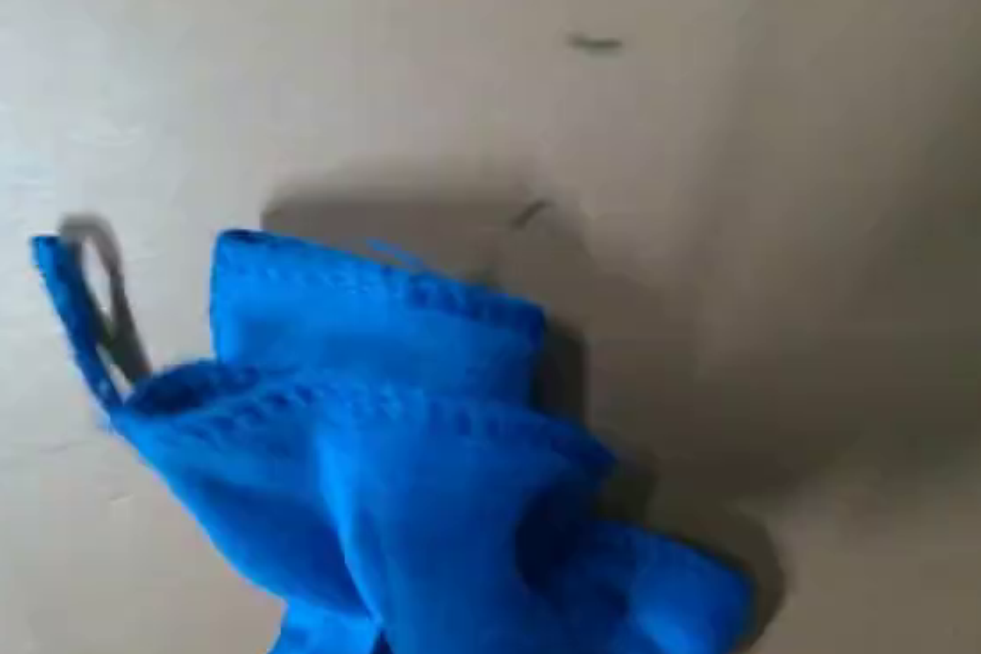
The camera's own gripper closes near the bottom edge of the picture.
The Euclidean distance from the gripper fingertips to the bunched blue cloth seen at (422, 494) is 2.5 inches.
